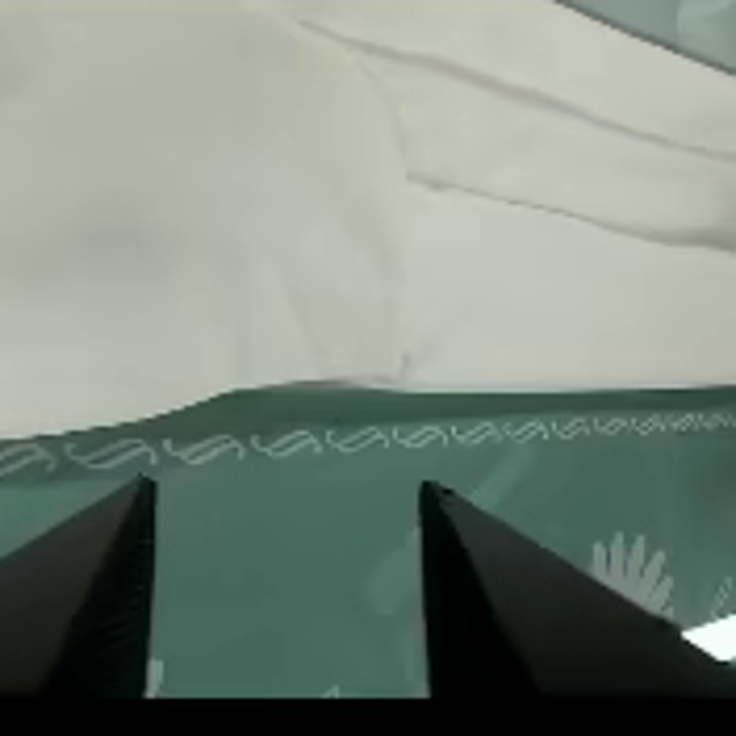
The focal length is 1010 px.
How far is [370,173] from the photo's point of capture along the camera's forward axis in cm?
36.8

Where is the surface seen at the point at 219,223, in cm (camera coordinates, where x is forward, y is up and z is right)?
(32.3, 4.7, -4.8)

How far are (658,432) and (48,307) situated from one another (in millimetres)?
344

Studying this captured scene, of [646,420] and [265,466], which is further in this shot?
[646,420]

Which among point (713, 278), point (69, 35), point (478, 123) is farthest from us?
point (713, 278)

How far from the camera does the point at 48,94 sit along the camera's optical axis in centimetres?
27.8

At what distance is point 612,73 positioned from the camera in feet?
1.535

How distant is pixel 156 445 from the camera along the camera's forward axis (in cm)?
31.3

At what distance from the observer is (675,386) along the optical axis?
0.532 meters

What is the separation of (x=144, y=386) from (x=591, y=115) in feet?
0.847

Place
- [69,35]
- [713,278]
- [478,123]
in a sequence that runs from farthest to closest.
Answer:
[713,278]
[478,123]
[69,35]

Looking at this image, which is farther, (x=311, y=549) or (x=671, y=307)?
(x=671, y=307)

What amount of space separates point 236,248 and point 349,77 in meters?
0.079

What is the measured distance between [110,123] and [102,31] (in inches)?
1.04

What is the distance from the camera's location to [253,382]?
338 millimetres

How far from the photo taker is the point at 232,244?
32.7cm

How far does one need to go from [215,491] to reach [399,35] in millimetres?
180

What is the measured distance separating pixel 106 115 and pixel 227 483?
4.90 inches

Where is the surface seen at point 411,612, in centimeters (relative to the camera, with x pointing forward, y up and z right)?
(40.2, -9.7, 1.7)

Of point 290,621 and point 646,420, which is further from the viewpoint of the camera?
point 646,420

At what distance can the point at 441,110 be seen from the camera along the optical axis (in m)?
0.391

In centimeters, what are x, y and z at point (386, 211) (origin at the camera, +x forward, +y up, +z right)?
(37.5, 5.8, 0.7)

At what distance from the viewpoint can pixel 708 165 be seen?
0.535m
